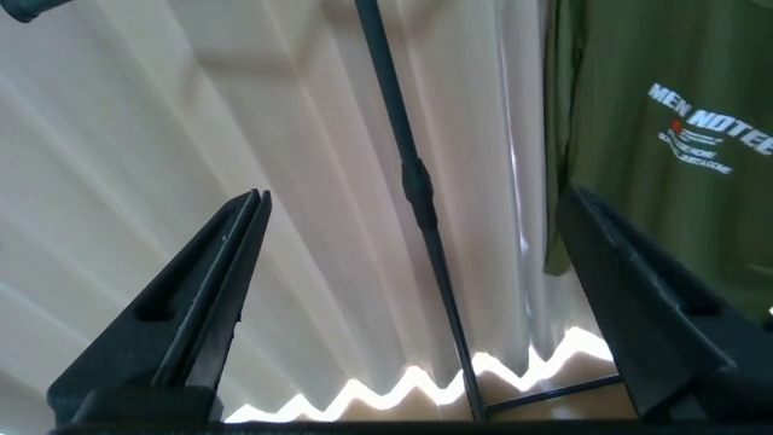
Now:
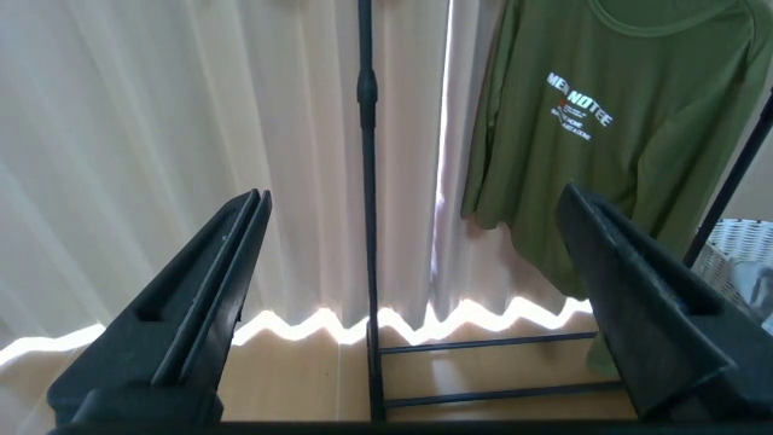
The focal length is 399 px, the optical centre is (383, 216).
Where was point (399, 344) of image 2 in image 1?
[506, 395]
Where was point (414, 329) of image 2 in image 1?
[520, 375]
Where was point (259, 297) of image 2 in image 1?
[338, 368]
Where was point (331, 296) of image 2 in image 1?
[417, 356]
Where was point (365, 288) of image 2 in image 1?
[452, 343]
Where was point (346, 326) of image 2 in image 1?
[441, 386]
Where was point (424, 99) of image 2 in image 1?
[478, 146]
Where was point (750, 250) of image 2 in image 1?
out of view
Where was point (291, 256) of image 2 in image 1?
[364, 335]
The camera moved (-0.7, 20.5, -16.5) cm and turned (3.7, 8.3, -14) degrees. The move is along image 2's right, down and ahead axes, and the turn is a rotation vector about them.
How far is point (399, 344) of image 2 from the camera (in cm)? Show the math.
Match in image 1: (506, 395)
Lens distortion: small
With the camera's turn undone = (506, 395) rotated by (-3.7, -8.3, 14) degrees = (399, 440)
Parallax in y = 440 - 344 = 96 px
Pixels from centre = 440 - 216 = 224 px
Depth = (focal length * move down - pixels from centre * move ahead) / parallax = (399 * 20.5 - 224 * (-16.5)) / 96 = (8179.5 - (-3696)) / 96 = 11875.5 / 96 = 123.7 cm
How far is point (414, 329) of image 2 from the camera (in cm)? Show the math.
Match in image 1: (520, 375)
Lens distortion: small
With the camera's turn undone = (520, 375) rotated by (-3.7, -8.3, 14) degrees = (417, 422)
Parallax in y = 422 - 329 = 93 px
Pixels from centre = 422 - 216 = 206 px
Depth = (focal length * move down - pixels from centre * move ahead) / parallax = (399 * 20.5 - 206 * (-16.5)) / 93 = (8179.5 - (-3399)) / 93 = 11578.5 / 93 = 124.5 cm
